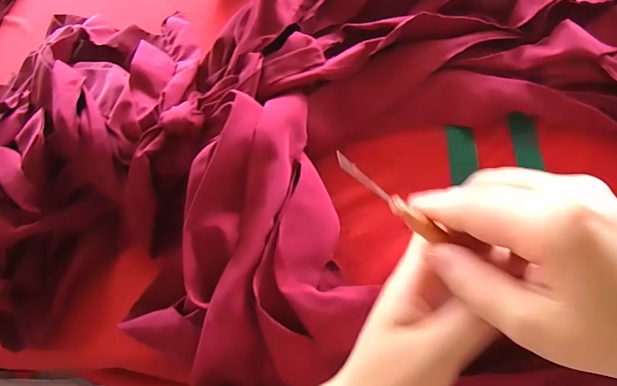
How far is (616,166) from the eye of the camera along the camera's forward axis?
25.0cm

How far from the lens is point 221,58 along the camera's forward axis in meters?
0.347

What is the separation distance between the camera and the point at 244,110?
0.266 meters

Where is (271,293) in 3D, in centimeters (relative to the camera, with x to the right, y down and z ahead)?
(-2.4, 5.9, 24.6)

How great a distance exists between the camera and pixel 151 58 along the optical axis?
0.348 m

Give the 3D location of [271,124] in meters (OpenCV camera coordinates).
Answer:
(-0.025, -0.044, 0.268)

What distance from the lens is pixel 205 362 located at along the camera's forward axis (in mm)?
246

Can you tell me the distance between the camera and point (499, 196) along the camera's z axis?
0.135 meters

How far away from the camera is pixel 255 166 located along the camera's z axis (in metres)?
0.260

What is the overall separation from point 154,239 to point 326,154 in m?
0.149

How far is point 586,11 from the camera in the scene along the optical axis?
1.011 feet

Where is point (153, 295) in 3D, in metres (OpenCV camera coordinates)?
(-0.125, 0.072, 0.299)

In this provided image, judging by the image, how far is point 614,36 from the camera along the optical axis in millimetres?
294
